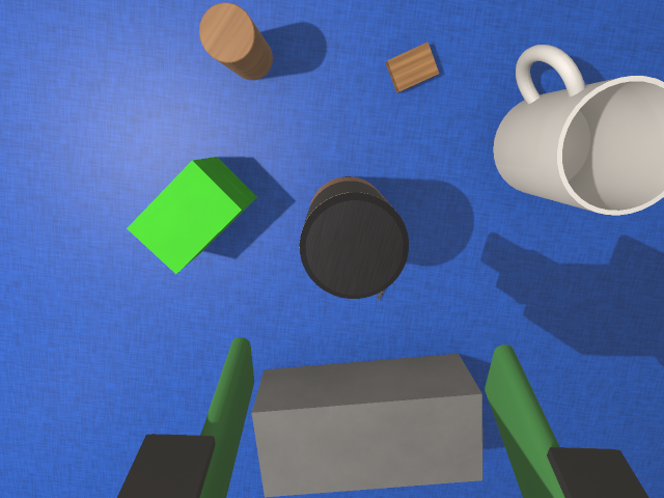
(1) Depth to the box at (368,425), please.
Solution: Around 0.352 meters.
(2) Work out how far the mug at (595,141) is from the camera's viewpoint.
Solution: Its depth is about 0.355 meters.
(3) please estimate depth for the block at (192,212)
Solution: 0.311 meters or so.
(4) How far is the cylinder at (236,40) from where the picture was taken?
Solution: Its depth is about 0.268 meters.
